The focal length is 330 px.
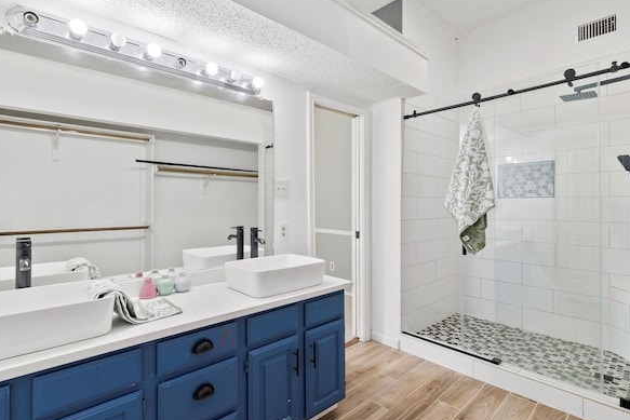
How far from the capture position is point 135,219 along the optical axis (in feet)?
5.84

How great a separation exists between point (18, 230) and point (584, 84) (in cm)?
348

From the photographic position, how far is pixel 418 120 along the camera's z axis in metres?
3.08

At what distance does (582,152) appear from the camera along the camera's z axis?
2.40 m

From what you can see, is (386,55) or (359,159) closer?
(386,55)

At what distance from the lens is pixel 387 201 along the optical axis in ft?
9.92

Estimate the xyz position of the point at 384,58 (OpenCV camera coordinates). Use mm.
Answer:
(491, -1073, 2327)

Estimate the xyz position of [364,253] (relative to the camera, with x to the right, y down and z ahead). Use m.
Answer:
(0.46, 0.40, 3.08)

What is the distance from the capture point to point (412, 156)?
120 inches

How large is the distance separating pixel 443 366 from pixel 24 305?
2.70 metres

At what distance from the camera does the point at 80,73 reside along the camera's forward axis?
5.30 ft

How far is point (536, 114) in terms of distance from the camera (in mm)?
2662

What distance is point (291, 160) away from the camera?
249cm

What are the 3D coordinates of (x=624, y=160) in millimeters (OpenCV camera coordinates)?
(2234, -360, 2351)

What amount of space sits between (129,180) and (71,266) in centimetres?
48

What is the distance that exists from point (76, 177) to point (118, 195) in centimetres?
19

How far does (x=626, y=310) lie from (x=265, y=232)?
277cm

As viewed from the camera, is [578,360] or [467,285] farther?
[467,285]

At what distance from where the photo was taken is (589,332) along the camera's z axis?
2.49 m

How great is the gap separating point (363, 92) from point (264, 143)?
40.0 inches

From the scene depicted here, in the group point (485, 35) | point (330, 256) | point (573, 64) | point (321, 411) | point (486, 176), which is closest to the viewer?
point (321, 411)

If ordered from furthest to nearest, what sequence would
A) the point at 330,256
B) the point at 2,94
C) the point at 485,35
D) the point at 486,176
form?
the point at 330,256 → the point at 485,35 → the point at 486,176 → the point at 2,94

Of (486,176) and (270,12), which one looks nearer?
(270,12)
